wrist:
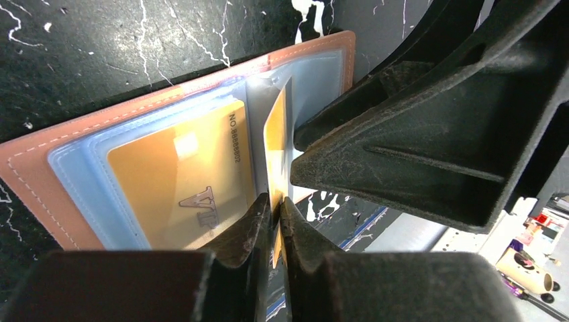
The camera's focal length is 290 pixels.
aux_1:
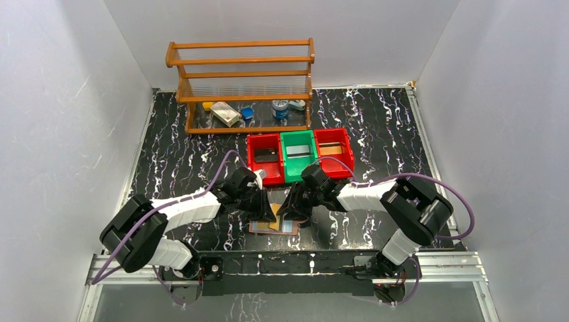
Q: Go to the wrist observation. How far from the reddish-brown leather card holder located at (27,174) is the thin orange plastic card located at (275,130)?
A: It comes to 8.6 cm.
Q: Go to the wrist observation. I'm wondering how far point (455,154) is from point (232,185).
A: I get 9.6 cm.
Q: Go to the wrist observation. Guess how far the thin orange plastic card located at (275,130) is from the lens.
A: 12.5 cm or so.
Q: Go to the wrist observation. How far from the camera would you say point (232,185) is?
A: Its depth is about 14.1 cm.
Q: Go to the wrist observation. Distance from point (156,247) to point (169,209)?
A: Straight line: 1.9 cm.
